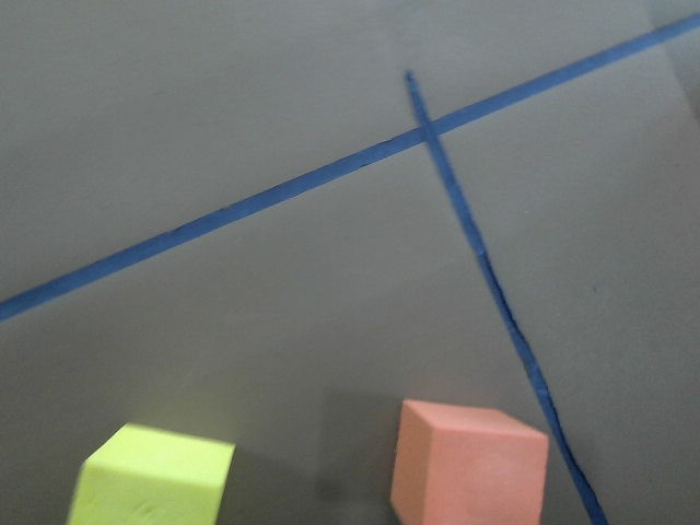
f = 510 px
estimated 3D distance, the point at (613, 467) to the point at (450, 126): 241 millimetres.
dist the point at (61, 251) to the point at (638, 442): 370 millimetres.
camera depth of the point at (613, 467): 324 millimetres.
